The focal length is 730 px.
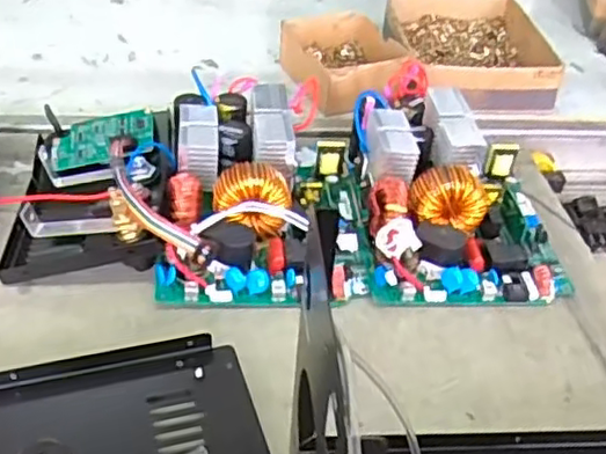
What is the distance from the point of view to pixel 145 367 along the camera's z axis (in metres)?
0.492

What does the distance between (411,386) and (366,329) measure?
5.8 centimetres

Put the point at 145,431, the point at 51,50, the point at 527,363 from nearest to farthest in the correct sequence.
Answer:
the point at 145,431 < the point at 527,363 < the point at 51,50

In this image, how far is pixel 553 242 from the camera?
641 millimetres

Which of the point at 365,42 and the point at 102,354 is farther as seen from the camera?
the point at 365,42

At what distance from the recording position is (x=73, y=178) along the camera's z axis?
2.097ft

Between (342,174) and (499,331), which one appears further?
(342,174)

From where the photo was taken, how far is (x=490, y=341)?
55.4 centimetres

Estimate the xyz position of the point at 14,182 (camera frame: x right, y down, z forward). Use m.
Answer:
(-0.259, -0.040, 0.654)

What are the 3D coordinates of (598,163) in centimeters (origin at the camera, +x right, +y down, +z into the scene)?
(32.8, -7.0, 81.7)

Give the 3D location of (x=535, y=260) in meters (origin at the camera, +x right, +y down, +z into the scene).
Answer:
(0.201, 0.029, 0.633)

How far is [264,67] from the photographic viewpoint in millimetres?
870

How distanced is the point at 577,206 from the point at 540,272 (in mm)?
223

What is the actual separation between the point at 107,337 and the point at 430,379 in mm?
234

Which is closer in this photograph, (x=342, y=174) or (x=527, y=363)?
(x=527, y=363)

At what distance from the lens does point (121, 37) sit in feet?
2.960

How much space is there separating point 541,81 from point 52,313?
549 millimetres

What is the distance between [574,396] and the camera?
51.6 cm

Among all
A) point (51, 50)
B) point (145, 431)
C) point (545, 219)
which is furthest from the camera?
point (51, 50)

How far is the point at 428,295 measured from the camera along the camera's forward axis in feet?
1.896

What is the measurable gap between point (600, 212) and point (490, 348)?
1.025 feet

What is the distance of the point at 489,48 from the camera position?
34.85 inches

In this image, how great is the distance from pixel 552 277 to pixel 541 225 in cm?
7.4
